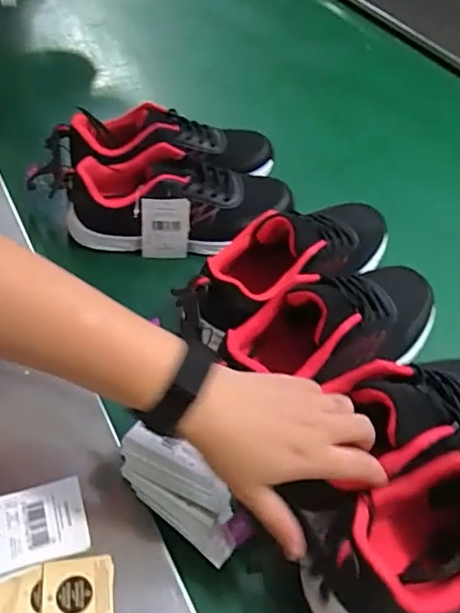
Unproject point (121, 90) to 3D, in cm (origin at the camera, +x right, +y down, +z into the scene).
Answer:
(-16.7, -33.3, 80.1)

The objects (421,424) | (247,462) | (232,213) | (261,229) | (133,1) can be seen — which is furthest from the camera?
(133,1)

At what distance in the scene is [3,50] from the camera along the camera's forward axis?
95.5 cm

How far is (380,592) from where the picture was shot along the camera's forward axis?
36.5 centimetres

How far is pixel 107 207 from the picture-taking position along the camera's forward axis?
1.845ft

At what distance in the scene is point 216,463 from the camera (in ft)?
1.134

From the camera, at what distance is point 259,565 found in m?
0.414

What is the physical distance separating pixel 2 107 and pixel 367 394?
0.886 metres

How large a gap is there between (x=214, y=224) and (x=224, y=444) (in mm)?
306

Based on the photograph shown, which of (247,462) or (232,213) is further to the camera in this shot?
(232,213)

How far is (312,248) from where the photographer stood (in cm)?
50.9

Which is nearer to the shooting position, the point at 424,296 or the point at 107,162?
the point at 424,296

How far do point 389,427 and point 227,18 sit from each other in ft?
2.987

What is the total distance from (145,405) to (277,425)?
0.084 meters

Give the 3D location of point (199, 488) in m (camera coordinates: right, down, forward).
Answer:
(-0.024, 0.136, 0.423)

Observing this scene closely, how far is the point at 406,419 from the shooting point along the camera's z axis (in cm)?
41.3

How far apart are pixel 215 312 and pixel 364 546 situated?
0.745 feet

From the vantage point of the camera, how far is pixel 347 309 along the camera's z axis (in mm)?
473

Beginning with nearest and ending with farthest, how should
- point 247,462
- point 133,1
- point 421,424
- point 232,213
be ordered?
point 247,462, point 421,424, point 232,213, point 133,1

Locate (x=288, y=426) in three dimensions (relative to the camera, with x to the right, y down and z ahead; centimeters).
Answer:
(3.6, 7.5, 35.3)

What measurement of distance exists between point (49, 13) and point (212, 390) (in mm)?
856

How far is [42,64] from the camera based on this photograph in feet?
2.942

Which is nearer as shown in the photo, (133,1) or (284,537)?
(284,537)
